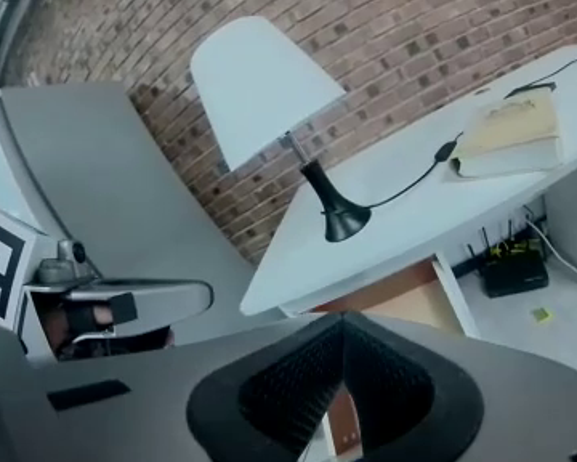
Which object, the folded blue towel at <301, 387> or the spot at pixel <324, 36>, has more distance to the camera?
not in frame
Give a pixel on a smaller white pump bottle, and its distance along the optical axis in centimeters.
not in this picture
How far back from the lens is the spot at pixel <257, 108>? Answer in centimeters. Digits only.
27.1
